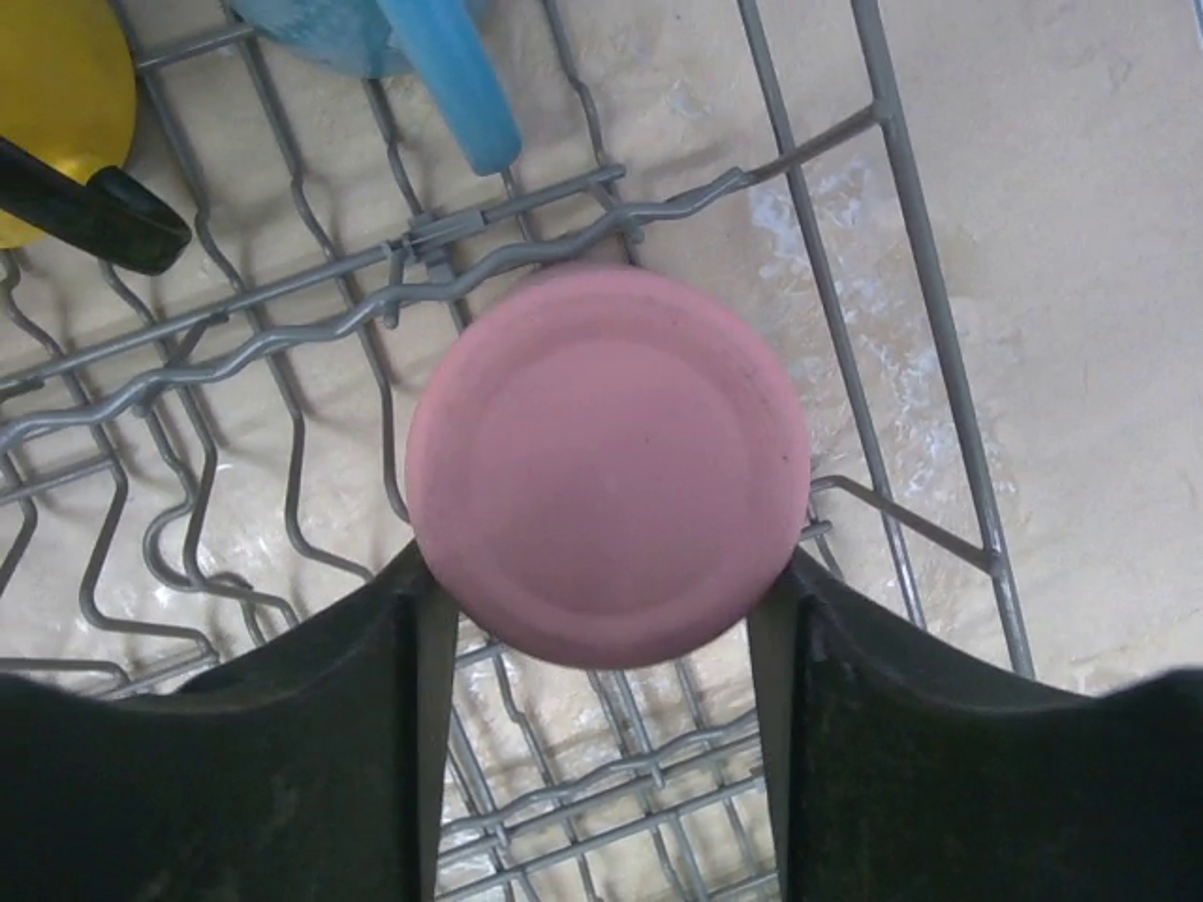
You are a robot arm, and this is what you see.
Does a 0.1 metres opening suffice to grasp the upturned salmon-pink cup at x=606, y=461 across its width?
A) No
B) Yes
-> B)
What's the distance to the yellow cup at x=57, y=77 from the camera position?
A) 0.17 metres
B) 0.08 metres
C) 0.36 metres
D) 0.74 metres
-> A)
